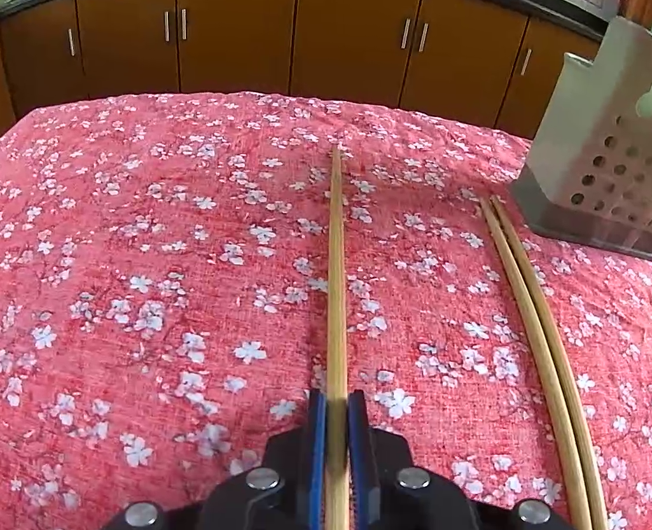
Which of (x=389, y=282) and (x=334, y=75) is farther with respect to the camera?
(x=334, y=75)

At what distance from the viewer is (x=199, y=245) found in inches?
6.89

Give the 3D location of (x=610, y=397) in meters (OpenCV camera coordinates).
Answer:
(0.131, 0.057, 0.137)

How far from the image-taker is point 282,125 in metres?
0.269

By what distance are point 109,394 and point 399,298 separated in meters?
0.122

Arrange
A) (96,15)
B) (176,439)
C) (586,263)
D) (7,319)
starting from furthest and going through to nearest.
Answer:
1. (96,15)
2. (586,263)
3. (7,319)
4. (176,439)

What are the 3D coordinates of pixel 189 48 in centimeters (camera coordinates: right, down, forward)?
(-44.6, -72.3, 108.9)

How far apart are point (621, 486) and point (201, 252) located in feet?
0.693

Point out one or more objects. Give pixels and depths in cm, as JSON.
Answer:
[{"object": "red floral tablecloth", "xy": [81, 307], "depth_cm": 14.2}, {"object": "perforated utensil holder", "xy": [629, 161], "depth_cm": 17.0}]

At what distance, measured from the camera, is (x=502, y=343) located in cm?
15.3

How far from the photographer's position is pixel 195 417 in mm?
117

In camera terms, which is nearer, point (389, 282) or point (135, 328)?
point (135, 328)

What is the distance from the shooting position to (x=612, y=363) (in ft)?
0.493

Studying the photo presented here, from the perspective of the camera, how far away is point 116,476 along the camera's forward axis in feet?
0.322

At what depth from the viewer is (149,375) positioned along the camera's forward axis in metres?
0.126

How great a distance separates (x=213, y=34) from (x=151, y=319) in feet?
4.048

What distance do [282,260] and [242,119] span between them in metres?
0.150

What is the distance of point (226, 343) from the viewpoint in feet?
0.458
